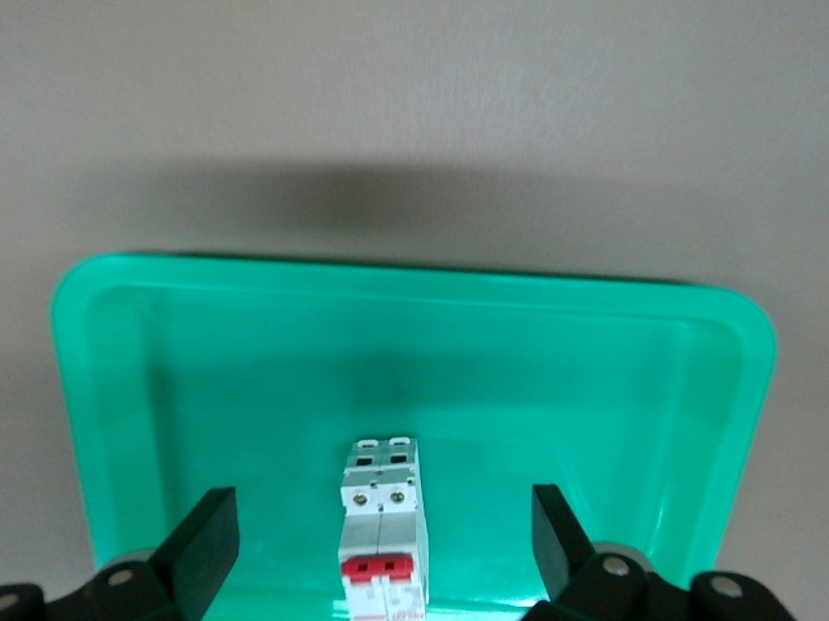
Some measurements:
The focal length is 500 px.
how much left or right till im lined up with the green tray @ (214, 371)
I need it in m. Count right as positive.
-0.096
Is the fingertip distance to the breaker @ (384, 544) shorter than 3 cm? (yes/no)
No.
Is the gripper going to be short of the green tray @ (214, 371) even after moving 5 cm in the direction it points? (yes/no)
Yes.
